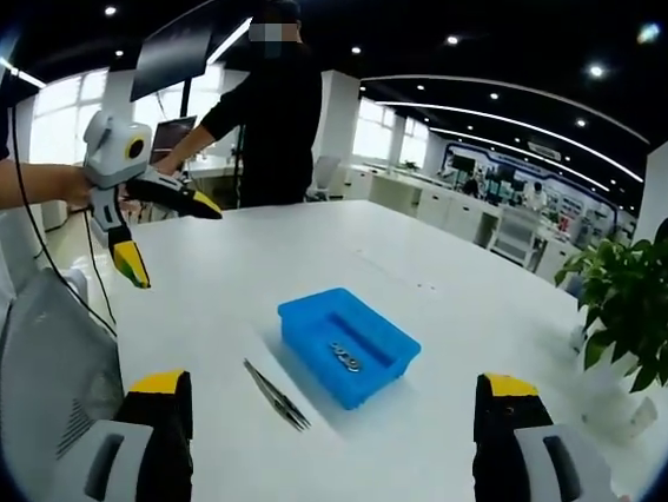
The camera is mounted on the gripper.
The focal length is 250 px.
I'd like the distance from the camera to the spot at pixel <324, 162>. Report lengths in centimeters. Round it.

roughly 265 cm

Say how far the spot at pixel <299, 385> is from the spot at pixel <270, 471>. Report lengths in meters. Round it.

roughly 0.12 m

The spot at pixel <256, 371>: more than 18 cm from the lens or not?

yes

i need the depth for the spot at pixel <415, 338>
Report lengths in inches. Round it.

roughly 15 in

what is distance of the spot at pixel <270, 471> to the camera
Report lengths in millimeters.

roughly 162 mm

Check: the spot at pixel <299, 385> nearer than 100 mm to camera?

no

